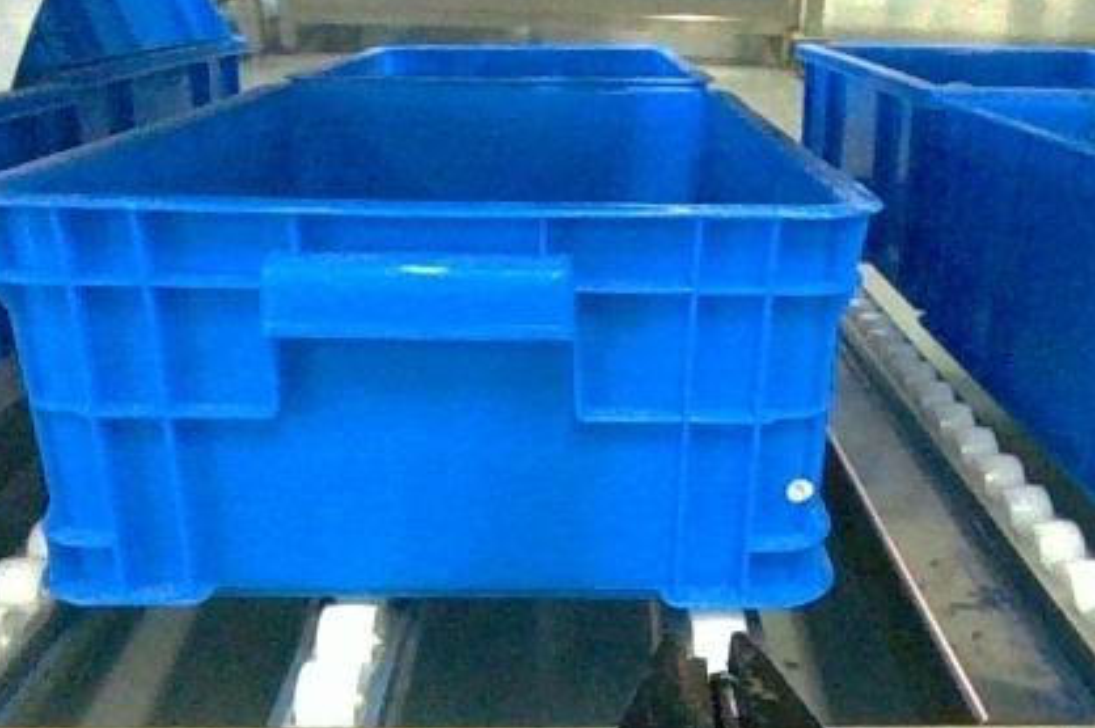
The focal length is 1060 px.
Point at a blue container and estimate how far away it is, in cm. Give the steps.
Position in the image: (433, 336)
Edges: (16, 340), (833, 344)
Span in pixels = √((833 − 16)² + (344 − 340)²) = 817 px
Actual span ≈ 28.9 cm
Distance = focal length × actual span ÷ span in pixels = 1060 × 28.9 ÷ 817 = 37.5 cm
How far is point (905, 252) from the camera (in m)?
0.82
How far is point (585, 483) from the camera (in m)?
0.40
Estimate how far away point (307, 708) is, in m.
0.37
